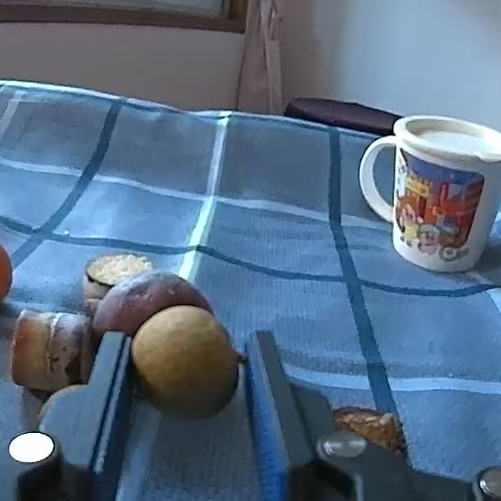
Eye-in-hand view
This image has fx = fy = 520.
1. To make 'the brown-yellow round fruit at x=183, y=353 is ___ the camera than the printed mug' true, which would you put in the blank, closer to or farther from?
Closer to.
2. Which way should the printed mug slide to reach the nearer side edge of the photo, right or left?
Right.
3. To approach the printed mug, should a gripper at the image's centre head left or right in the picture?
Right.
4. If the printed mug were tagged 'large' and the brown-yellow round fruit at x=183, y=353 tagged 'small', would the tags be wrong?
No.
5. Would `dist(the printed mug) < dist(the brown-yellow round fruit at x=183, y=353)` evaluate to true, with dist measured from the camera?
No.
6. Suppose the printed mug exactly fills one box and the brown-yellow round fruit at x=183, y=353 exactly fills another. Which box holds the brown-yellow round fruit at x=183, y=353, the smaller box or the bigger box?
The smaller box.
